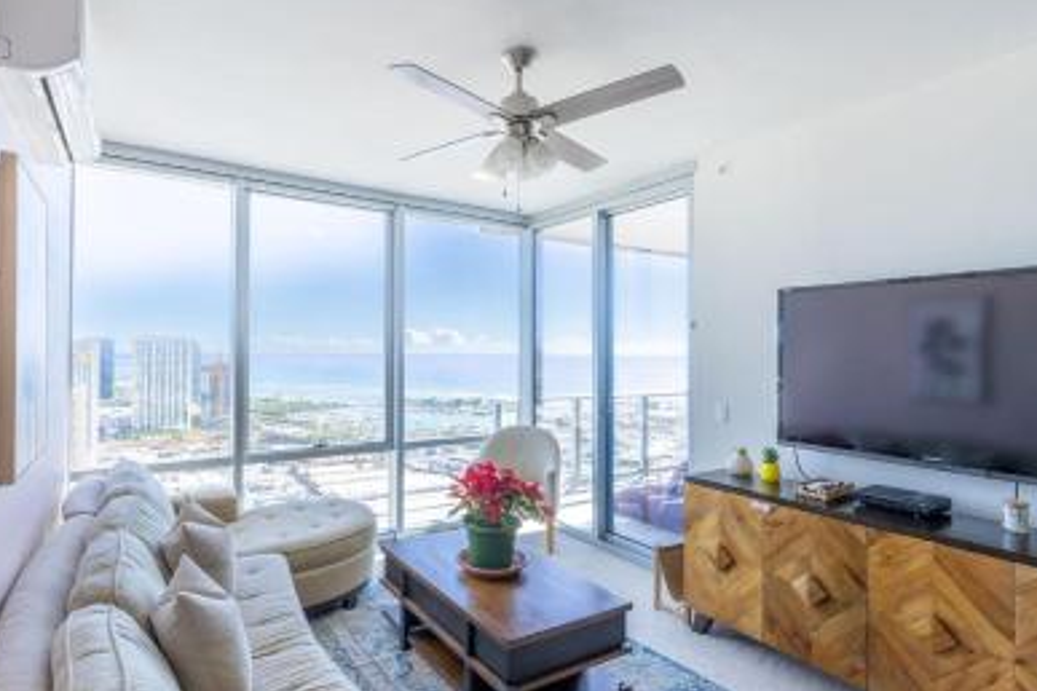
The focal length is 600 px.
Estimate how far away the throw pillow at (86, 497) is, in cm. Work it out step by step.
Endpoints: (65, 497), (104, 497)
Actual size ≈ 17.1 cm
Apparent size = 104 - 65 = 39 px
Depth = focal length * actual size / apparent size = 600 * 17.1 / 39 = 263.1 cm
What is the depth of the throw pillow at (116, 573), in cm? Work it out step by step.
Endpoints: (77, 565), (166, 586)
Actual size ≈ 25.6 cm
Apparent size = sqrt((166 - 77)^2 + (586 - 565)^2) = 91 px
Depth = focal length * actual size / apparent size = 600 * 25.6 / 91 = 168.8 cm
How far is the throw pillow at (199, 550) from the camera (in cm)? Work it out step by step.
Endpoints: (162, 555), (234, 555)
Actual size ≈ 26.1 cm
Apparent size = 234 - 162 = 72 px
Depth = focal length * actual size / apparent size = 600 * 26.1 / 72 = 217.5 cm
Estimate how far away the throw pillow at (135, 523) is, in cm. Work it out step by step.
Endpoints: (101, 508), (171, 530)
Actual size ≈ 27.7 cm
Apparent size = sqrt((171 - 101)^2 + (530 - 508)^2) = 73 px
Depth = focal length * actual size / apparent size = 600 * 27.7 / 73 = 227.7 cm
